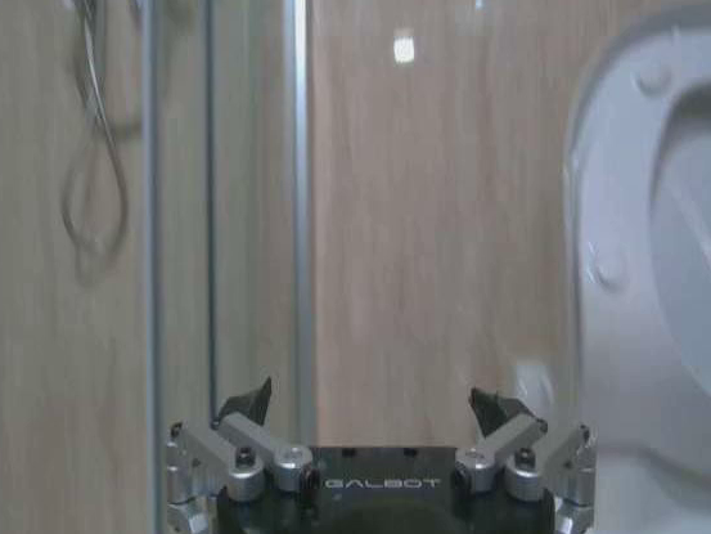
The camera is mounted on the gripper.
The lid seen at (611, 274) and the point at (419, 152) differ in depth, and the closer of them is the lid seen at (611, 274).
Of the point at (653, 256) and the point at (405, 389), the camera is farther from the point at (405, 389).
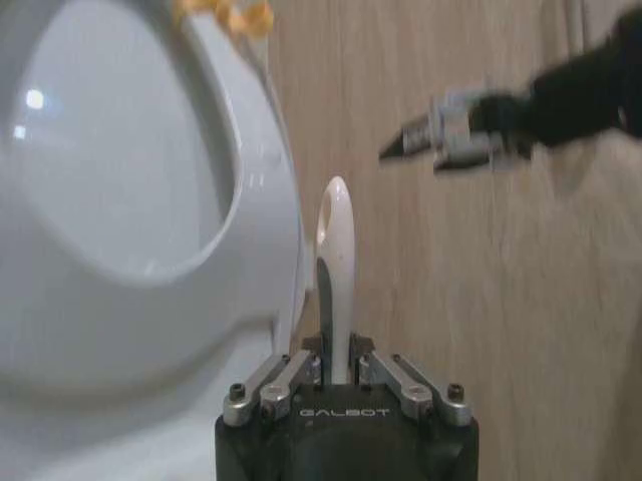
The point at (606, 341) and the point at (385, 194) differ in depth, and the closer of them is the point at (606, 341).
Of the point at (590, 412) and the point at (409, 47), the camera is farther from the point at (409, 47).
